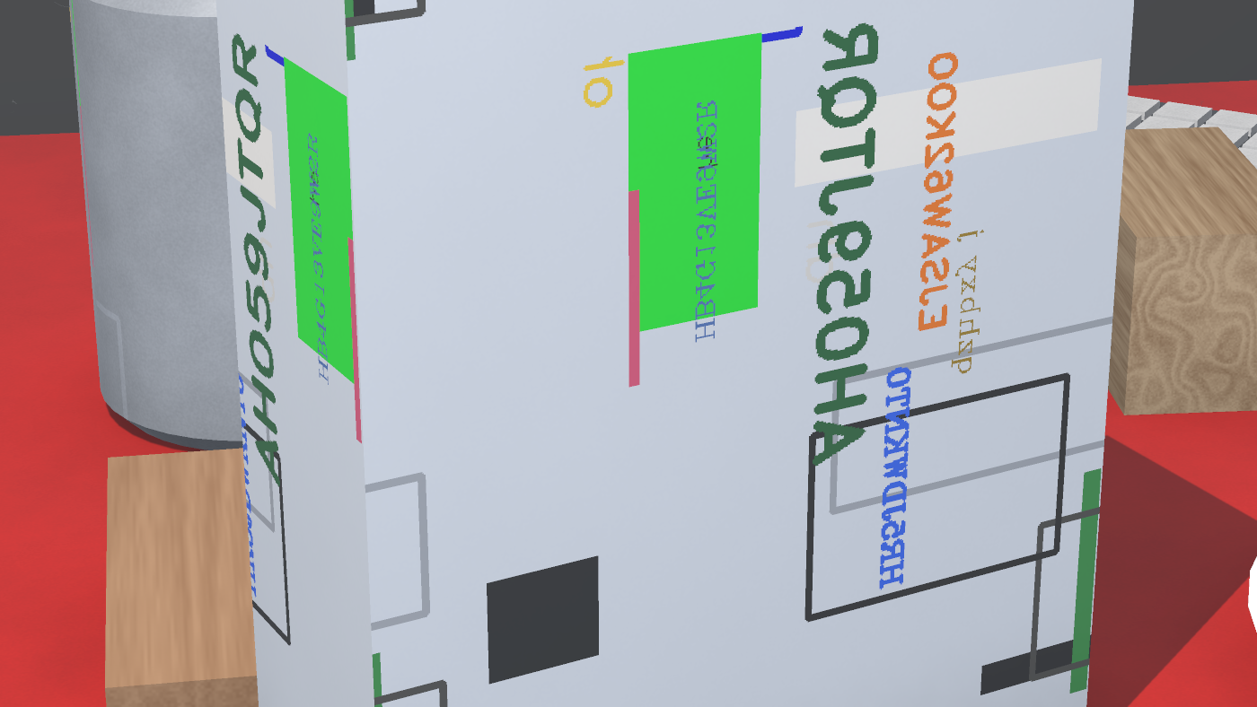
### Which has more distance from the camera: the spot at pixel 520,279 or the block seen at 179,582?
block seen at 179,582

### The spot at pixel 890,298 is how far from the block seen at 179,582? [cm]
17.7

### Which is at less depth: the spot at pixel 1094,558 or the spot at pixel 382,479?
spot at pixel 382,479

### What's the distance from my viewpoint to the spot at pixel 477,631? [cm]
51.5

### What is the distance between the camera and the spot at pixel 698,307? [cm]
51.4

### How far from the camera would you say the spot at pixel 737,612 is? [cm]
54.3

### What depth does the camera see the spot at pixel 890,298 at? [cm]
53.6

